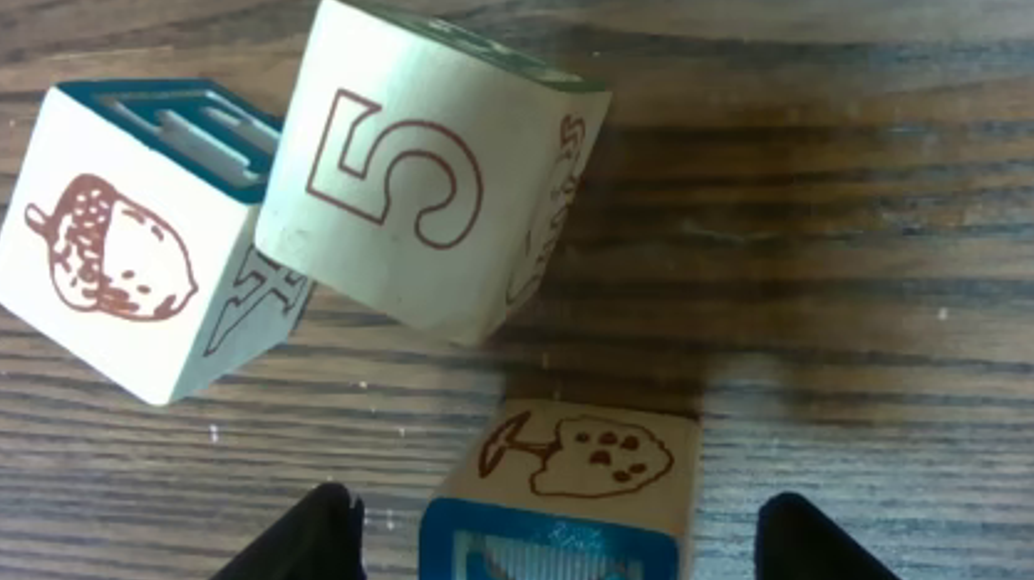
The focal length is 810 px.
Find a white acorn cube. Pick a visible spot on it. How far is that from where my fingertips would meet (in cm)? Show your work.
Where the fingertips would meet: at (576, 532), depth ≈ 9.5 cm
White acorn cube: at (130, 268), depth ≈ 9.7 cm
Forward = object depth - fingertip depth = 9.7 - 9.5 = 0.2 cm
Right of the fingertips ≈ -5.4 cm
Down from the fingertips ≈ -3.1 cm
Distance = √(forward² + right² + down²) = √(0.2² + (-5.4)² + (-3.1)²) = 6.2 cm
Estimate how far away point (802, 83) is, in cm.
10.5
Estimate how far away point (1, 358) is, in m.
0.14
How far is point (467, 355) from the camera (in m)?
0.12
